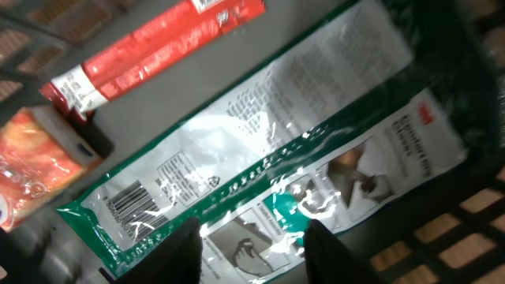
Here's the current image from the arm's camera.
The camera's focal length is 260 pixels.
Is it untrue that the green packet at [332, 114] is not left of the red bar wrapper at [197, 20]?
no
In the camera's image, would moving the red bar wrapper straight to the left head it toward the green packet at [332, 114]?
no
